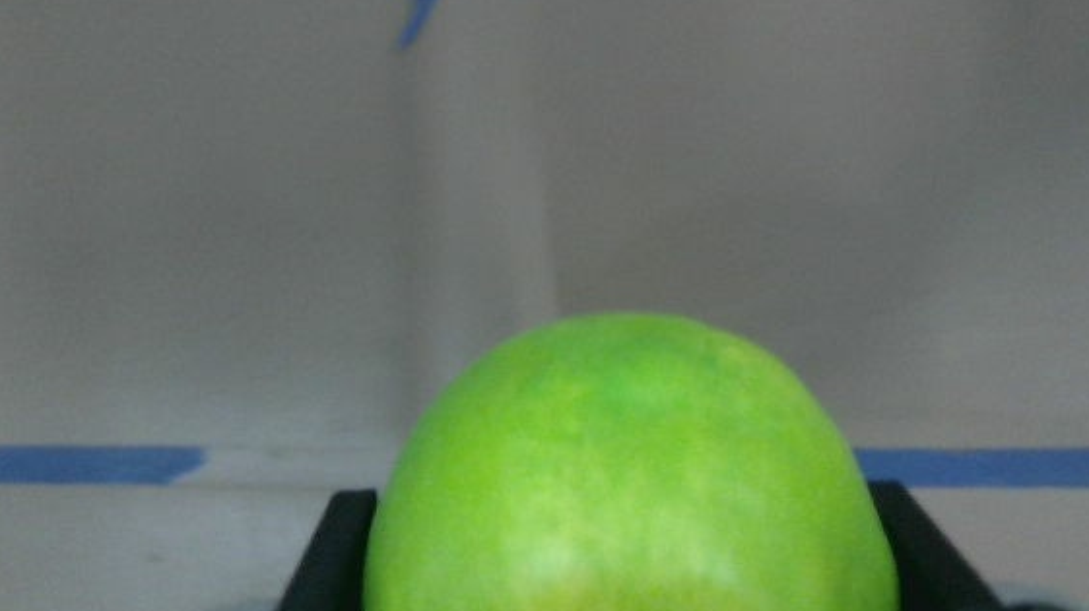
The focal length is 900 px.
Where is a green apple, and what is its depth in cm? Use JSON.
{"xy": [626, 485], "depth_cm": 12.4}
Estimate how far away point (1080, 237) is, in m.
0.207
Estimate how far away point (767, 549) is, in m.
0.121
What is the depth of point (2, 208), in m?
0.220
